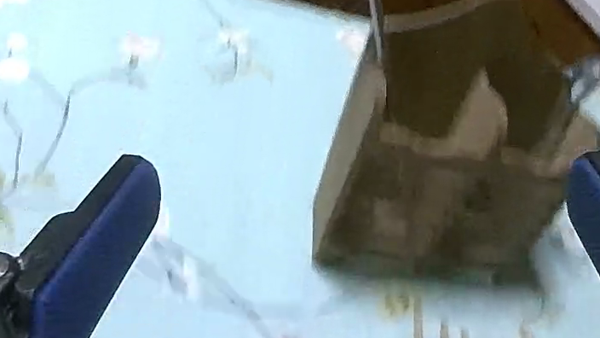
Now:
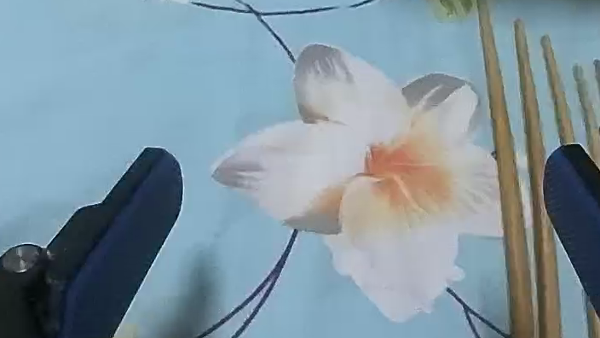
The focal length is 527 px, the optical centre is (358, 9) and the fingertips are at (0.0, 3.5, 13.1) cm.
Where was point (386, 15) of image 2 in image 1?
[343, 315]
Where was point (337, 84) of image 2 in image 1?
out of view
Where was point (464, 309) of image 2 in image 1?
out of view
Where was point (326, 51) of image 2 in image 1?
out of view
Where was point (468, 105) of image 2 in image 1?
out of view
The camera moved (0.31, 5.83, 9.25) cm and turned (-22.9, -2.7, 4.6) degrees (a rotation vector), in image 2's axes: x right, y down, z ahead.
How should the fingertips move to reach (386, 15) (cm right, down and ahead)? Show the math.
In image 1: (343, 315)
Lens distortion: too large to triangulate
Depth: about 23.4 cm
Right of the camera = (x - centre x) * depth / focal length = (386 - 358) * 23.4 / 527 = 1.2 cm
Down from the camera = (y - centre y) * depth / focal length = (15 - 9) * 23.4 / 527 = 0.3 cm
From the fingertips = (right, down, depth) - fingertips = (1.2, 0.3, 23.4) - (0.0, 3.5, 13.1) = (1.2, -3.2, 10.3) cm
Would the fingertips close on that exact spot? no
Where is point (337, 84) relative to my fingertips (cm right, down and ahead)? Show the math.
In image 1: out of view, so can't triangulate
Depth: about 20.4 cm
Right of the camera = (x - centre x) * depth / focal length = (337 - 358) * 20.4 / 527 = -0.8 cm
Down from the camera = (y - centre y) * depth / focal length = (84 - 9) * 20.4 / 527 = 2.9 cm
From the fingertips = (right, down, depth) - fingertips = (-0.8, 2.9, 20.4) - (0.0, 3.5, 13.1) = (-0.8, -0.6, 7.3) cm
Would the fingertips close on that exact spot? no
